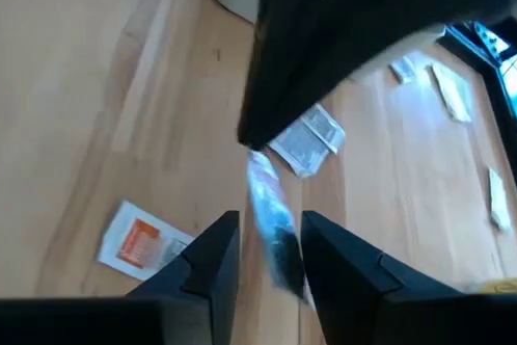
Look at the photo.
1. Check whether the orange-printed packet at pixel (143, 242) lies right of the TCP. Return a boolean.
false
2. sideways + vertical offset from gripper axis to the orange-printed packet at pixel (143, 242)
left by 61 mm, down by 42 mm
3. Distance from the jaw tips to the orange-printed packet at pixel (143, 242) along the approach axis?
51 mm
